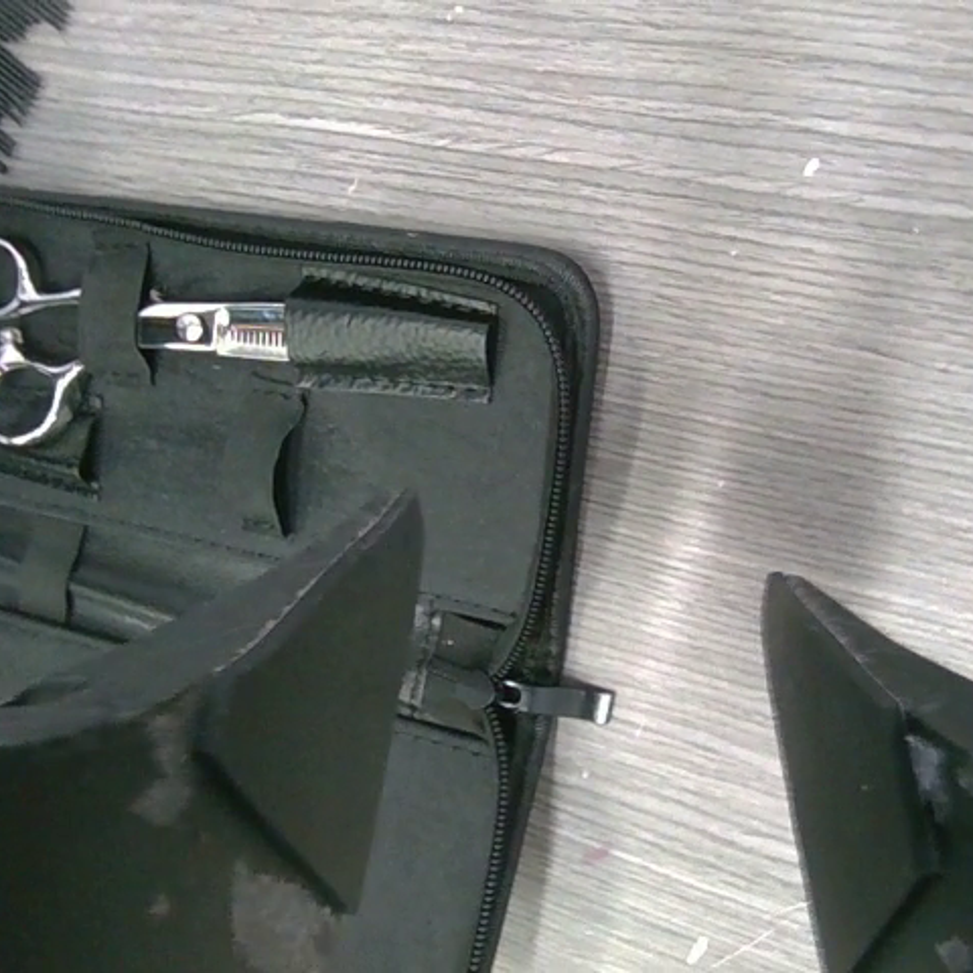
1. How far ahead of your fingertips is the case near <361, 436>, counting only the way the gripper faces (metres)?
0.071 m.
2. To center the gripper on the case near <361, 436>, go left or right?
Left.
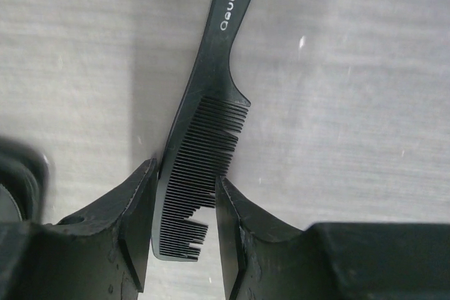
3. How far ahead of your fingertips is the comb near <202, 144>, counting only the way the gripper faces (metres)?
0.010 m.
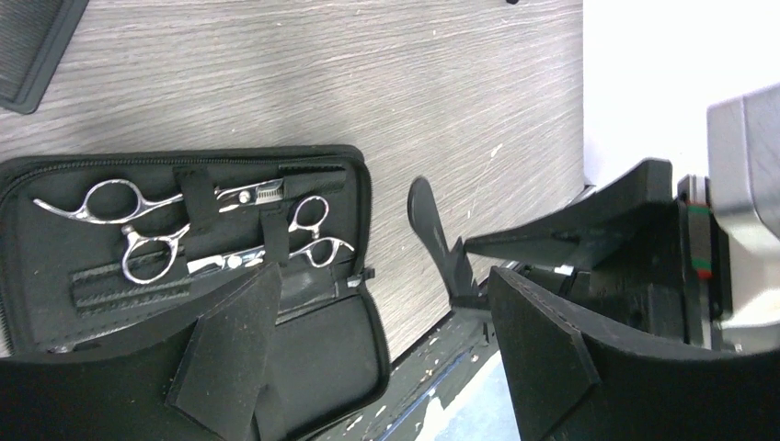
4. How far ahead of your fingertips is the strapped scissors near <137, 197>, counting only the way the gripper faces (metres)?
0.061 m.
